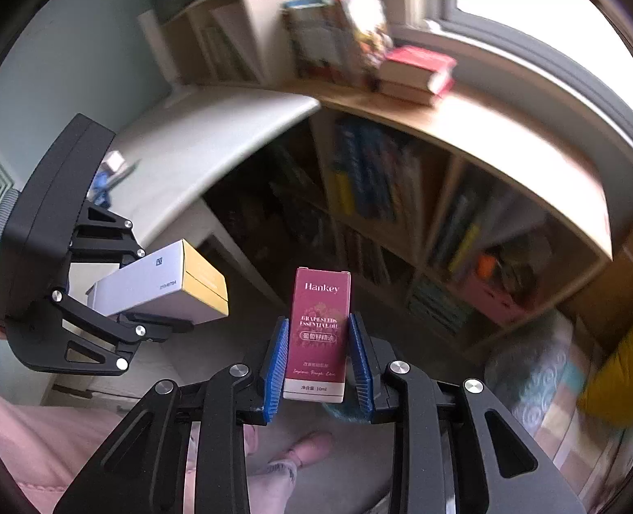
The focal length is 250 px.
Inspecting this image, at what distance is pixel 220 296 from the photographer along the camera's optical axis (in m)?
0.156

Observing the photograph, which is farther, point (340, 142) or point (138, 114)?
point (138, 114)

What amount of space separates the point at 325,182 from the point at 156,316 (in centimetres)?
53.6

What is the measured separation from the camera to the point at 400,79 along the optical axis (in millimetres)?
321

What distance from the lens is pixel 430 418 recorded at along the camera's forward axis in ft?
0.166

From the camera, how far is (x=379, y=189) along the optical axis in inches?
23.23

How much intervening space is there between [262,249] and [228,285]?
0.298 m

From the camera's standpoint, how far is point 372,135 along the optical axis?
0.474m

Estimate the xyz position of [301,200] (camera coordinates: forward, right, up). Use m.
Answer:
(0.852, -0.053, 0.195)

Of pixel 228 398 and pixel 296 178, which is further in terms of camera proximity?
pixel 296 178

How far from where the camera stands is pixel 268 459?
69.1 centimetres

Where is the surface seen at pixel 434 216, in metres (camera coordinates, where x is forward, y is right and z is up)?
(0.427, 0.222, 0.077)

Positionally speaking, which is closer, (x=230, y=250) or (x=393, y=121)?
(x=393, y=121)

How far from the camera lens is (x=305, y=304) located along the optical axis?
121mm

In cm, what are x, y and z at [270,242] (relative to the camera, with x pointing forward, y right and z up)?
(92.8, -17.4, 5.5)

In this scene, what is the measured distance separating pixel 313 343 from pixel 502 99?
24.45 inches

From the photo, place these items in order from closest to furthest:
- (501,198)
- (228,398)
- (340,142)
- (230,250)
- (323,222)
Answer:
(228,398) → (501,198) → (340,142) → (230,250) → (323,222)

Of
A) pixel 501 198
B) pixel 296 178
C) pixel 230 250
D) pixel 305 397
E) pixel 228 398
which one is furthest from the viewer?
pixel 296 178

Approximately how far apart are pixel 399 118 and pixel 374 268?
0.626 metres

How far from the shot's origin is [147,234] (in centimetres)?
27.2

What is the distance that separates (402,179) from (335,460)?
90.7cm

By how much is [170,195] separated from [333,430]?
0.866 meters

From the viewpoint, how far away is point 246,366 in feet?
0.253
